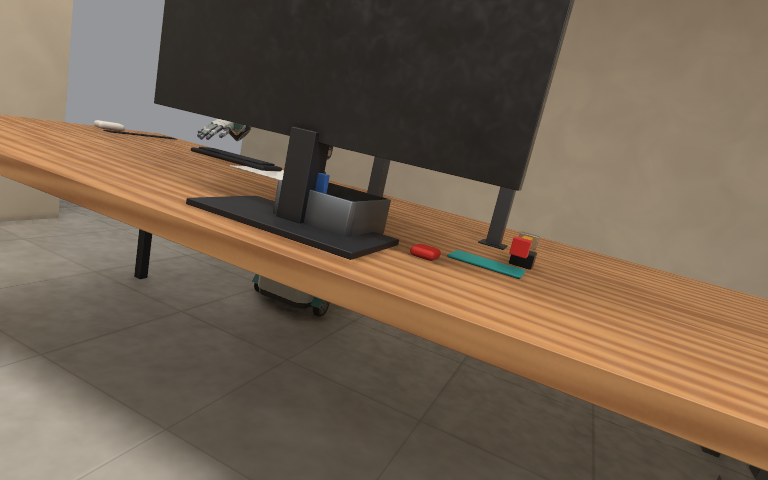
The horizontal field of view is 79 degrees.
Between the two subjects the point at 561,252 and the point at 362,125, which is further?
the point at 561,252

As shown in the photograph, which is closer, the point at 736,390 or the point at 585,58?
the point at 736,390

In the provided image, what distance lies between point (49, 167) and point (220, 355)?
1.027 m

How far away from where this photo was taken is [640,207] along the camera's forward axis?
356.9cm

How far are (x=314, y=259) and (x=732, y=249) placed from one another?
3.701 meters

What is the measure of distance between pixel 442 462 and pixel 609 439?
802mm

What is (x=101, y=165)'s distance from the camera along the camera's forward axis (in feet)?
3.832

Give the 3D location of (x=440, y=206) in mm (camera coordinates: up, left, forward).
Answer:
(305, -514, 4217)

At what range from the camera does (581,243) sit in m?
3.768

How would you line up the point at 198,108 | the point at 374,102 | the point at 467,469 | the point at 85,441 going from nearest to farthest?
the point at 374,102, the point at 198,108, the point at 85,441, the point at 467,469

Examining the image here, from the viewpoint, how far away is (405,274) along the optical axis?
2.623 feet

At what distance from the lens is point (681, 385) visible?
0.580 m

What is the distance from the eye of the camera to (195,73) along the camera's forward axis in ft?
3.363

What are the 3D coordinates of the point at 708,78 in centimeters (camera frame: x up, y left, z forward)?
(115.3, -231.7, 330.9)

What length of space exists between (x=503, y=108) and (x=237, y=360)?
1.481m

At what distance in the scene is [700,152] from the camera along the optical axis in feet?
11.075

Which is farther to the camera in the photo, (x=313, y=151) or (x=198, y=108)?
(x=198, y=108)

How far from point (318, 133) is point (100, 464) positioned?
1.030 metres

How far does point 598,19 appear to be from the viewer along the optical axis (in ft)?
11.640

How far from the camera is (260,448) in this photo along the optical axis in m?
1.376

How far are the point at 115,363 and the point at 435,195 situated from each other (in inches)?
120.96

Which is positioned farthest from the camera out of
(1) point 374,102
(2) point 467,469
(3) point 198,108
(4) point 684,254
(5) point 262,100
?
(4) point 684,254

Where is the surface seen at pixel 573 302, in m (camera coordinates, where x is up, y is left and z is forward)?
(-0.116, -0.352, 0.861)
